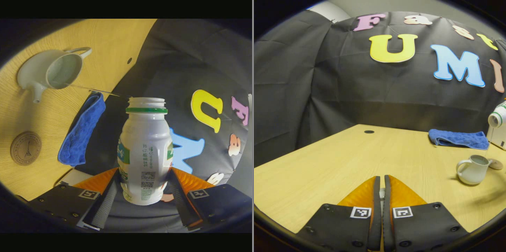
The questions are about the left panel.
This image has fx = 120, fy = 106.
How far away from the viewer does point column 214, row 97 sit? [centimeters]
roughly 53.8 cm

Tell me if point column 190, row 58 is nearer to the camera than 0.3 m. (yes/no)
no

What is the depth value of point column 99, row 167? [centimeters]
roughly 50.2 cm

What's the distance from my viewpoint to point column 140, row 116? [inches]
roughly 3.9 in

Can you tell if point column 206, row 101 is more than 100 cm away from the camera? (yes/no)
no

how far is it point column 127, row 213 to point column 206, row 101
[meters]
roughly 0.823 m

